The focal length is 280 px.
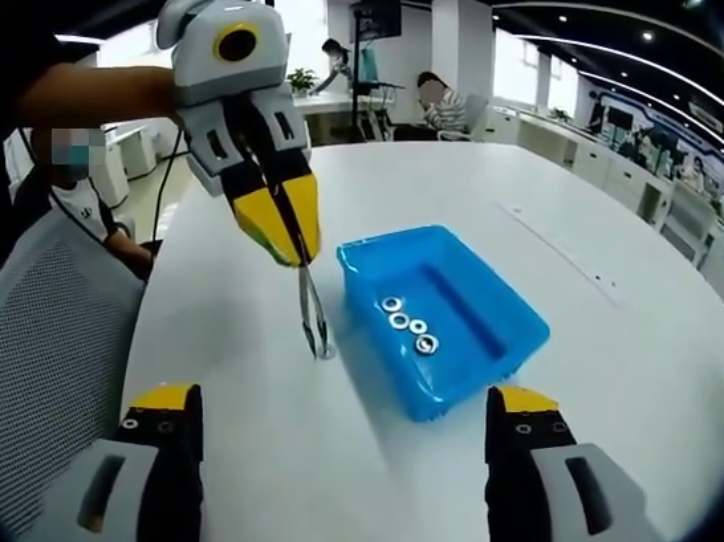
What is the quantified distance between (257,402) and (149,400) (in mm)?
121

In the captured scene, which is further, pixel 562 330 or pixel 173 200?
pixel 173 200

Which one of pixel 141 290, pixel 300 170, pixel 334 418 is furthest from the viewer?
pixel 141 290

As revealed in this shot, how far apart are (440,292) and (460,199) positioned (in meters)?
0.264

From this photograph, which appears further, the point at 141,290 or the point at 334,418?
the point at 141,290

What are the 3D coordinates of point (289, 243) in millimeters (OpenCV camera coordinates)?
(-38, -15, 143)

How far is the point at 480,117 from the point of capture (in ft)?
6.367

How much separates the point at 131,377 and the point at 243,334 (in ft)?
0.409

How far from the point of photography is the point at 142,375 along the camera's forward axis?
184mm

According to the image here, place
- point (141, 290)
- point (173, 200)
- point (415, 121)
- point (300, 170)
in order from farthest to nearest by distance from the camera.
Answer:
1. point (415, 121)
2. point (173, 200)
3. point (141, 290)
4. point (300, 170)

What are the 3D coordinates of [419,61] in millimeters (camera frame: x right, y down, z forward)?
(970, -3327, 3488)

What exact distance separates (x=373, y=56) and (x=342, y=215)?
5.617ft

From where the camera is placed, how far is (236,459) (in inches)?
5.81

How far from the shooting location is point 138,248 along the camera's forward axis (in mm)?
684

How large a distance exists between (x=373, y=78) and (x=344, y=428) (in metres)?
1.947

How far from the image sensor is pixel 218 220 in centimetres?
40.1

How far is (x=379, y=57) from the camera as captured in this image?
3.372 m

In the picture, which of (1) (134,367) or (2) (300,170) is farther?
(1) (134,367)

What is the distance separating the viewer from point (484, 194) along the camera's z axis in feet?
1.664

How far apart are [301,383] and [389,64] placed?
15.237ft

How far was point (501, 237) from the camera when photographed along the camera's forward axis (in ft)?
1.250

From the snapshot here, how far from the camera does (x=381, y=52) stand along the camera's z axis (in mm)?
3320

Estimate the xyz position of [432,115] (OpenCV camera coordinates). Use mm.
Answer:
(585, -1240, 1956)
